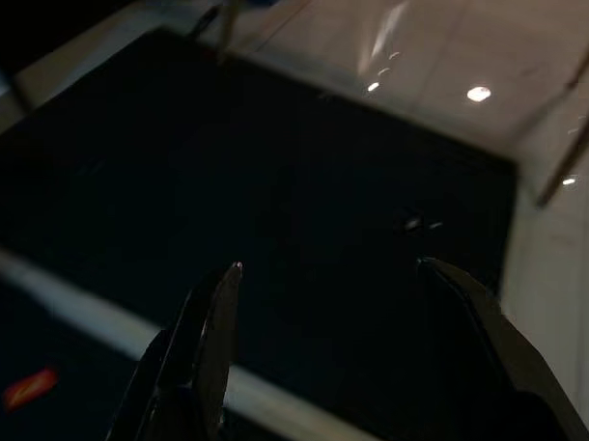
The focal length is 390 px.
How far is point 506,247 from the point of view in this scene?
0.991 m

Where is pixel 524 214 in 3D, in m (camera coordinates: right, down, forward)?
(0.625, -0.016, 1.065)

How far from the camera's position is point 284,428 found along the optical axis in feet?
2.411

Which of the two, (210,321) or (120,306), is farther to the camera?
(120,306)

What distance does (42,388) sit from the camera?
746 mm

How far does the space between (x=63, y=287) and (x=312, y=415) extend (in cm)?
58.3

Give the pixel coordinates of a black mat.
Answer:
(280, 174)

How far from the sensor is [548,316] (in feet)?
2.961

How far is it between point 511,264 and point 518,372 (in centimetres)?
102.7

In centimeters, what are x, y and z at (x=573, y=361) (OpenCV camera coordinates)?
(60.2, 30.5, 85.2)

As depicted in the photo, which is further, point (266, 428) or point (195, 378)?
point (266, 428)

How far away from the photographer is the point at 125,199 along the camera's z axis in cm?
97.2

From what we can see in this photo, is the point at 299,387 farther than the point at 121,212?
No

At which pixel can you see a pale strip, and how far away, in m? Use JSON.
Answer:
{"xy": [98, 317], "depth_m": 0.824}

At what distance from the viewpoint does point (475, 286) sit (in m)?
0.091

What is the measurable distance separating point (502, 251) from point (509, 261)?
0.030 metres

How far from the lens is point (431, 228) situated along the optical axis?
999 millimetres

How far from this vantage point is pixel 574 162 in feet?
3.219

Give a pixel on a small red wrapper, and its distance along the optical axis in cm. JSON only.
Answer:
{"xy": [31, 388], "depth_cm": 74.5}

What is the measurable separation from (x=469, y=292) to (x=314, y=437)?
75.2cm
